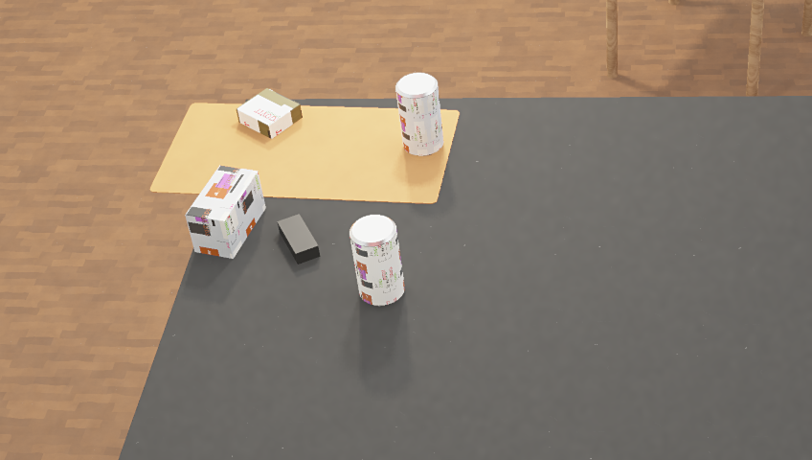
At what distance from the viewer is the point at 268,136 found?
94.16 inches

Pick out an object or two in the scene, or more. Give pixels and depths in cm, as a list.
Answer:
- box [225, 212]: 214.1 cm
- can [419, 114]: 225.5 cm

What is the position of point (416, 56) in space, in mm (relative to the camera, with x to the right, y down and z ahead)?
(27, -472, 3918)

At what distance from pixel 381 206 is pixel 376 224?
0.729 feet

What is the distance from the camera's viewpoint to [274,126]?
2.38 metres

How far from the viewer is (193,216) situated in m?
2.14

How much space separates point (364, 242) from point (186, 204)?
5.312 feet

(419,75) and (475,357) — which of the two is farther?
(419,75)

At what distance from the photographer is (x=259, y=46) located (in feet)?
13.23

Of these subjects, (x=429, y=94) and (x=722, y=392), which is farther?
(x=429, y=94)

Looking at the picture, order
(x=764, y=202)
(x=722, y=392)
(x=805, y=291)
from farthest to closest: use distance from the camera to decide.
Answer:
(x=764, y=202), (x=805, y=291), (x=722, y=392)

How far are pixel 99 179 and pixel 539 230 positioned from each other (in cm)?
178.5

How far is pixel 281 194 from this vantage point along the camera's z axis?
2.28 m

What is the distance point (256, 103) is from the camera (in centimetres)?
242.3

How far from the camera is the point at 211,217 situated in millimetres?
2135

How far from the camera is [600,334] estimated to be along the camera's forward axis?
1978mm

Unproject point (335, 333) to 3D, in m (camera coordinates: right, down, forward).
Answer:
(-0.099, 0.146, 2.031)

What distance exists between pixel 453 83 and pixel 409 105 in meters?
1.57
